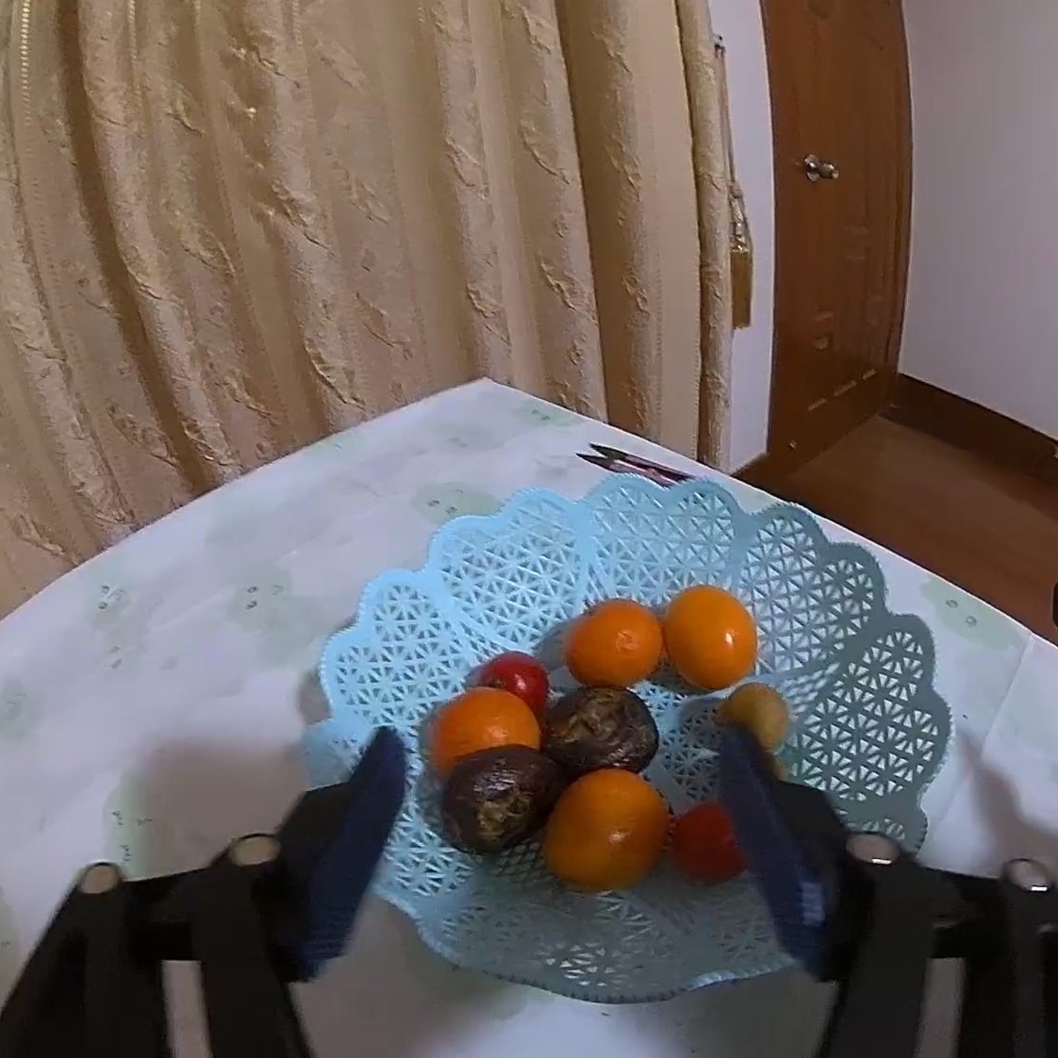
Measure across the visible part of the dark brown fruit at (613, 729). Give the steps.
Physical size ≈ 4.0 cm
Endpoints: (543, 735), (655, 726)
Size in pixels = √((655 - 543)² + (735 - 726)²) = 112 px
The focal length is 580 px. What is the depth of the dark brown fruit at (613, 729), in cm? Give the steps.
Depth = focal length × physical size / size in pixels = 580 × 4.0 / 112 = 20.7 cm
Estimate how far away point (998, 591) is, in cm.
127.6
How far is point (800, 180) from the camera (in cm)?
109.8
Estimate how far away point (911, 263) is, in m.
1.660
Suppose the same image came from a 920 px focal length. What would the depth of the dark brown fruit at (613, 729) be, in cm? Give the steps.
Depth = focal length × physical size / size in pixels = 920 × 4.0 / 112 = 32.9 cm
